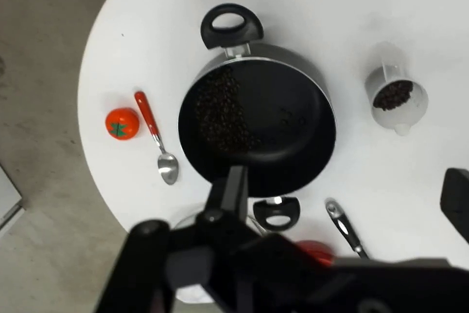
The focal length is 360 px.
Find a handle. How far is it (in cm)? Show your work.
Position in the image: (235, 35)
Endpoints: (200, 29), (259, 20)
Apparent span = √((259 - 200)² + (29 - 20)²) = 60 px
Actual span ≈ 7.9 cm
Distance from the camera = focal length × actual span / apparent span = 360 × 7.9 / 60 = 47.4 cm
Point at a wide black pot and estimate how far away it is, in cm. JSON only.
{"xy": [281, 94], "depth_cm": 62.9}
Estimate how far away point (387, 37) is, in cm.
56.9
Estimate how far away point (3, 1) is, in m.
1.359
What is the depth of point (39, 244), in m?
2.010
